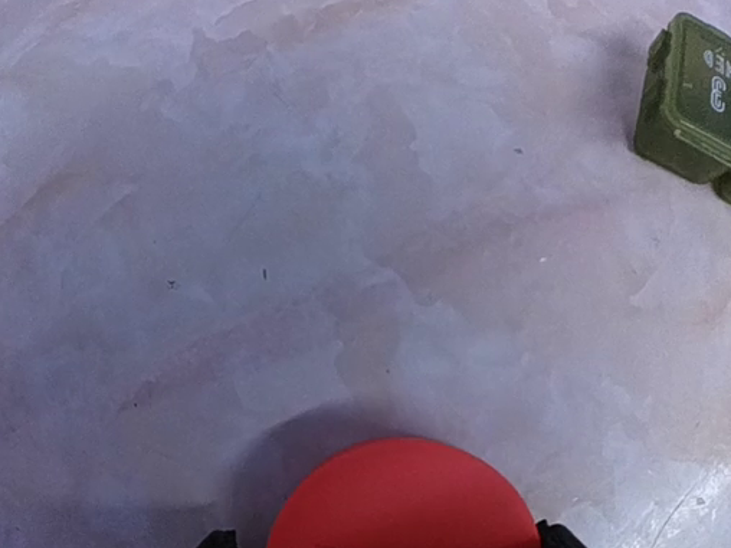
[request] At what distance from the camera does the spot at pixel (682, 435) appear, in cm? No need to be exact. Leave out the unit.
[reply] 10
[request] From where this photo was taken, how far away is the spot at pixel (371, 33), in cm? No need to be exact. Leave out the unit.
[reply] 13
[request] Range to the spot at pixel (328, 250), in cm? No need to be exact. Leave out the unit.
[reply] 11
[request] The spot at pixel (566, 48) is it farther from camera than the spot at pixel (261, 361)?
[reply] Yes
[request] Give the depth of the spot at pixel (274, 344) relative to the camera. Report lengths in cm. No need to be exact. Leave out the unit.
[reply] 11
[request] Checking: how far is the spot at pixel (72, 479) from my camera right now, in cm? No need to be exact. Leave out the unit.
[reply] 10
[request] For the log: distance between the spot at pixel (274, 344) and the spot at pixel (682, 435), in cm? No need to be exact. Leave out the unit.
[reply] 10
